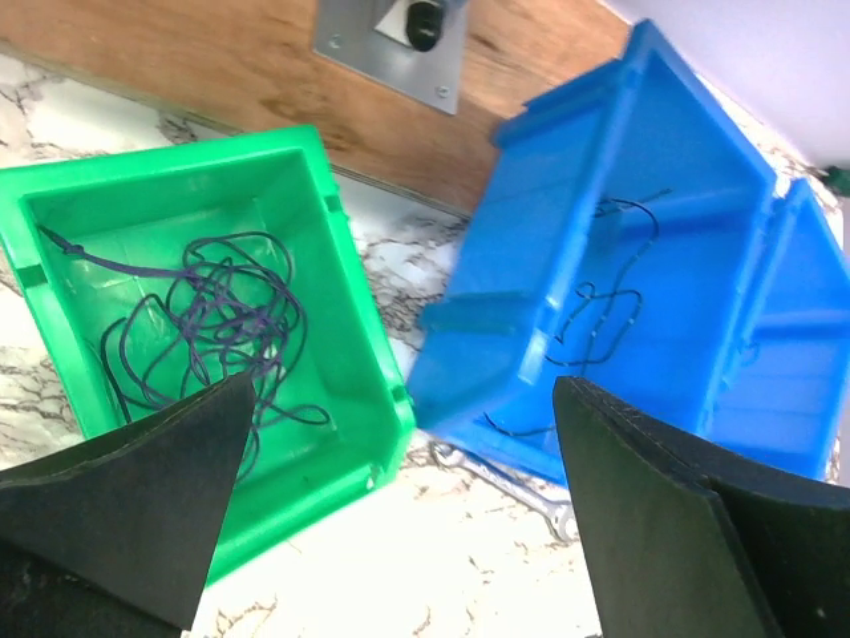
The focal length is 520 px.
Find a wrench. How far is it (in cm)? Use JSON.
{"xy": [559, 512], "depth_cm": 38.8}
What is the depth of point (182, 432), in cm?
10.4
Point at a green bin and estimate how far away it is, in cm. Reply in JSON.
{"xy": [134, 206], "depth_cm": 21.6}
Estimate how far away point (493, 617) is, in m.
0.355
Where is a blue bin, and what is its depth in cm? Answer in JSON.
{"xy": [627, 200], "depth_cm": 39.4}
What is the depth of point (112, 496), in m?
0.081
